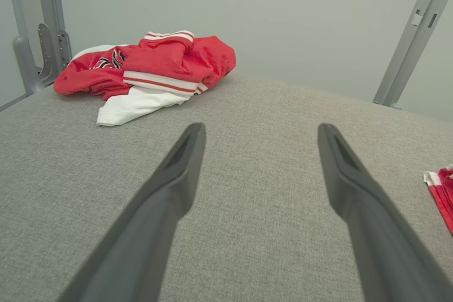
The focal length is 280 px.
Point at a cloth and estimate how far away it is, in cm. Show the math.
Location: (147, 75)
Edges: (86, 91), (234, 50)
Span in pixels = sqrt((234 - 86)**2 + (91 - 50)**2) = 154 px
True span ~ 20.6 cm
Distance from the camera = focal length * true span / span in pixels = 280 * 20.6 / 154 = 37.5 cm
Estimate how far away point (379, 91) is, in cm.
79.6
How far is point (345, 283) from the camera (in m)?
0.202
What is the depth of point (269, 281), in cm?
19.7
